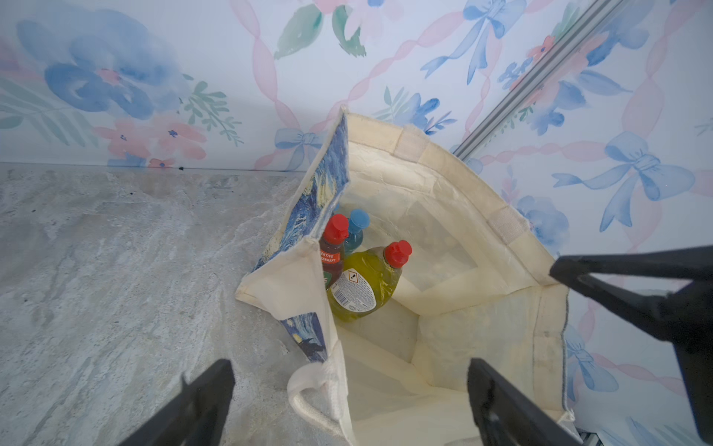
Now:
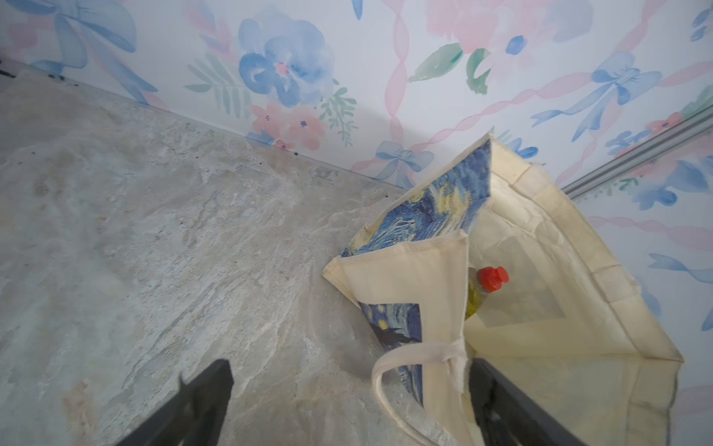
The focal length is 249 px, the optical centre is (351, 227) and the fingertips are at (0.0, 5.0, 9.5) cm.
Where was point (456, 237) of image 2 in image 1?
[307, 245]
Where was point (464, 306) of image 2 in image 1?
[330, 316]
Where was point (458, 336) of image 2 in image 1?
[329, 354]
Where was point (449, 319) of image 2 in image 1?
[327, 330]
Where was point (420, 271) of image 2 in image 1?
[302, 280]
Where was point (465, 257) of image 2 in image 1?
[321, 264]
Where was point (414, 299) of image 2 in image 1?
[310, 308]
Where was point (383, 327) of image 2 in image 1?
[298, 340]
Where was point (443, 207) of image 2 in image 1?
[321, 199]
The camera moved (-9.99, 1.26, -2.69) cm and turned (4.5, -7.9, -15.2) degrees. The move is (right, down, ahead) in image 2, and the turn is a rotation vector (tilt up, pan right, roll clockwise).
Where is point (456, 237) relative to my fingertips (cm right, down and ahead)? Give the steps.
Same point in image 1: (307, 245)
Lens distortion: small
Corrected for the turn = (307, 245) rotated by (-4.5, 7.9, 15.2) degrees = (336, 257)
Disparity in x = 336 - 456 = -120 px
Pixels from centre = 336 - 351 = -15 px
Depth = (focal length * move right - pixels from centre * move ahead) / disparity = (249 * (-9.99) - (-15) * (-2.69)) / (-120) = (-2487.51 - 40.35) / (-120) = -2527.86 / (-120) = 21.1 cm
Right of the camera = (x - centre x) * depth / focal length = (456 - 351) * 21.1 / 249 = 8.9 cm
Down from the camera = (y - centre y) * depth / focal length = (237 - 227) * 21.1 / 249 = 0.8 cm
From the fingertips = (right, down, depth) - fingertips = (8.9, 0.8, 21.1) - (0.0, 5.0, 9.5) = (8.9, -4.2, 11.6) cm
Is that point where the fingertips would close? no
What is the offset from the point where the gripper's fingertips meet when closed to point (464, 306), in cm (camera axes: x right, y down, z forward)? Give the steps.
Same point in image 1: (330, 316)
Lens distortion: small
Corrected for the turn = (330, 316) rotated by (-4.5, 7.9, 15.2) degrees = (338, 333)
Disparity in x = 338 - 464 = -126 px
Pixels from centre = 338 - 351 = -13 px
Depth = (focal length * move right - pixels from centre * move ahead) / disparity = (249 * (-9.99) - (-13) * (-2.69)) / (-126) = (-2487.51 - 34.97) / (-126) = -2522.48 / (-126) = 20.0 cm
Right of the camera: about 9.1 cm
Down from the camera: about 6.0 cm
From the fingertips = (right, down, depth) - fingertips = (9.1, 6.0, 20.0) - (0.0, 5.0, 9.5) = (9.1, 1.0, 10.5) cm
Is that point where the fingertips would close? no
